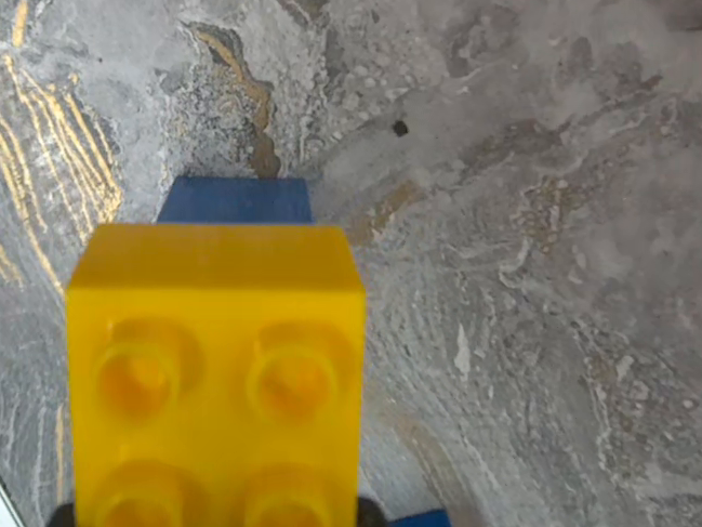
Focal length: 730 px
[request] What distance separates the spot at x=440, y=252 from the camera?
[A] 18cm
[B] 12cm
[reply] A
[request] The spot at x=540, y=60 or the spot at x=200, y=434: which one is nearer the camera?
[A] the spot at x=200, y=434
[B] the spot at x=540, y=60
[reply] A
[request] What distance is the spot at x=32, y=404 from the camera at?
[A] 34cm
[B] 10cm
[C] 6cm
[D] 19cm
[reply] D
[request] What's the as-the-crow-flies distance from the spot at x=440, y=252 to the spot at x=32, y=404?
[A] 11cm
[B] 28cm
[C] 18cm
[reply] A
[request] Depth reading at the spot at x=607, y=463?
[A] 21cm
[B] 34cm
[reply] A
[request] Depth estimate for the spot at x=317, y=346, please.
[A] 4cm
[B] 15cm
[C] 8cm
[reply] C
[request] What depth does the camera see the spot at x=265, y=286 at?
[A] 7cm
[B] 4cm
[reply] A
[request] Let me check the distance from the spot at x=200, y=434 to the spot at x=607, y=463.
[A] 15cm
[B] 32cm
[C] 66cm
[D] 7cm
[reply] A
